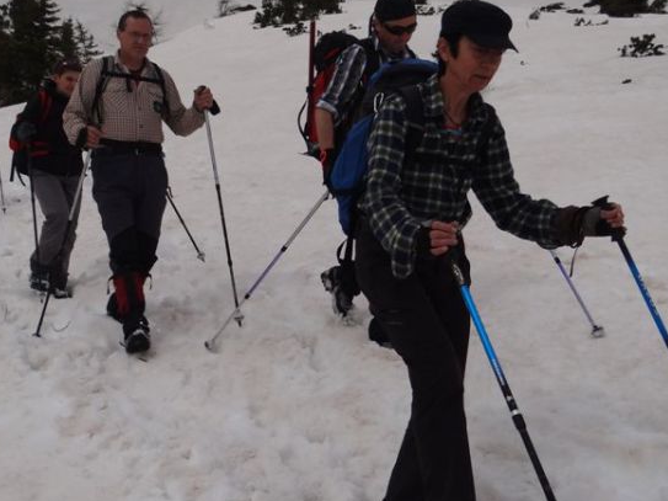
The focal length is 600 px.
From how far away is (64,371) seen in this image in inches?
170

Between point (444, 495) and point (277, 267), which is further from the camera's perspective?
point (277, 267)

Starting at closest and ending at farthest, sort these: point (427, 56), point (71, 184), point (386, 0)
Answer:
point (386, 0)
point (71, 184)
point (427, 56)

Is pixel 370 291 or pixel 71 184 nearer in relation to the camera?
pixel 370 291

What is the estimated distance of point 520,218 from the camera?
2872 millimetres

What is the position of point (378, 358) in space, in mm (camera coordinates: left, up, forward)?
(-321, -792, 4509)

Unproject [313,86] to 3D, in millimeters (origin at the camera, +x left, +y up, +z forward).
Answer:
(160, 1226, 4473)

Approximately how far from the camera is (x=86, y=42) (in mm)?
39672

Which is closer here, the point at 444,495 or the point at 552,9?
the point at 444,495

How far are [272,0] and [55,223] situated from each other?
36.8 m

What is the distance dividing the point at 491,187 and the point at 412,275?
61 centimetres

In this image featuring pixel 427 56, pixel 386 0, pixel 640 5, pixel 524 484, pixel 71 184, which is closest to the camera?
pixel 524 484

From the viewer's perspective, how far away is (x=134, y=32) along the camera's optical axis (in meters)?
4.63

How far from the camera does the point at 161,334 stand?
5061 millimetres

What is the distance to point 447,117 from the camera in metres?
2.60

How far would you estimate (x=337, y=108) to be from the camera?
13.0 ft

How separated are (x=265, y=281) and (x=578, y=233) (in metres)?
3.78

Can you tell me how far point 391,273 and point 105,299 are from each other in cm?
389

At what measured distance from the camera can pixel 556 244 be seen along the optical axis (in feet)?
9.17

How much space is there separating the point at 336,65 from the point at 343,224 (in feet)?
3.94

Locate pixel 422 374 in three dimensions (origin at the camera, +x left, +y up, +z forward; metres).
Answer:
(-0.36, -0.51, 2.52)

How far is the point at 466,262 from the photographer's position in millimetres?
3118

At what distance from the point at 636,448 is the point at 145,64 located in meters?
4.45
